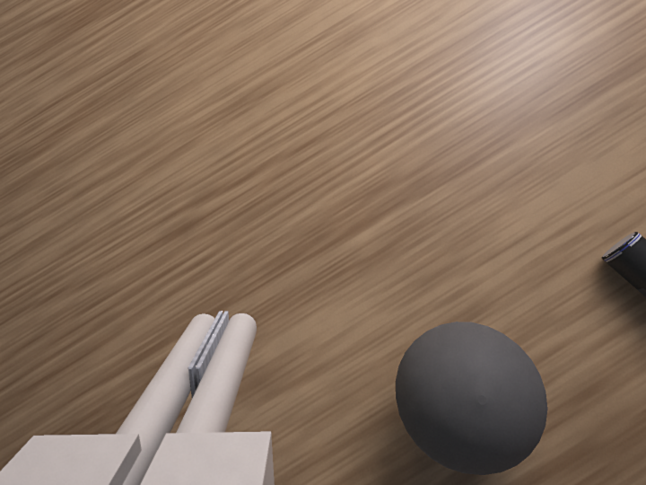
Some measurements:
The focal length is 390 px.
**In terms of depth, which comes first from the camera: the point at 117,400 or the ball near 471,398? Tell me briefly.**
Closer: the ball near 471,398

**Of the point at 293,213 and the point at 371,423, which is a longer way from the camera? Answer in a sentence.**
The point at 293,213 is deeper.

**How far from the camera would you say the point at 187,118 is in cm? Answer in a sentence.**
It's 25.7 centimeters away.

